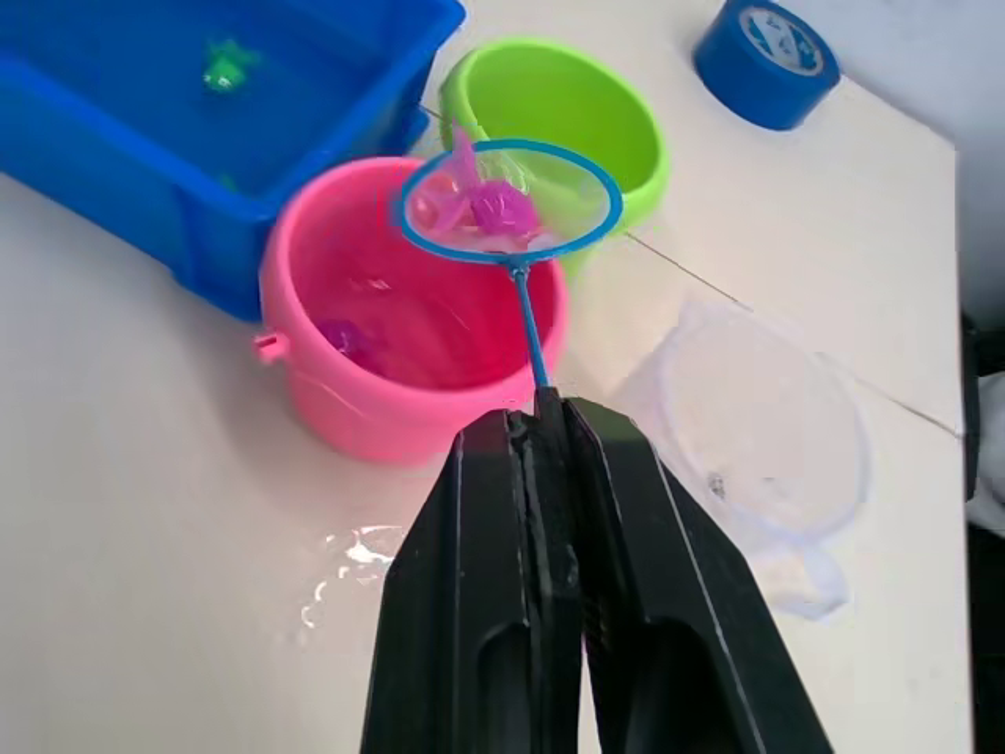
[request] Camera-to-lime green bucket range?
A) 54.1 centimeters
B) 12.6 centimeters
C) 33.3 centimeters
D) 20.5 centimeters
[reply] C) 33.3 centimeters
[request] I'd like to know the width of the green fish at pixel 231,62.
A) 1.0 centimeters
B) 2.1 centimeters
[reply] B) 2.1 centimeters
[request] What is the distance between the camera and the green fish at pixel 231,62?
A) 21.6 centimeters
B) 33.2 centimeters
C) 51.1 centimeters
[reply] B) 33.2 centimeters
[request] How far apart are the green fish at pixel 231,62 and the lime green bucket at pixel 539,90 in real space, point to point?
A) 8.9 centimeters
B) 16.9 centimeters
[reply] B) 16.9 centimeters
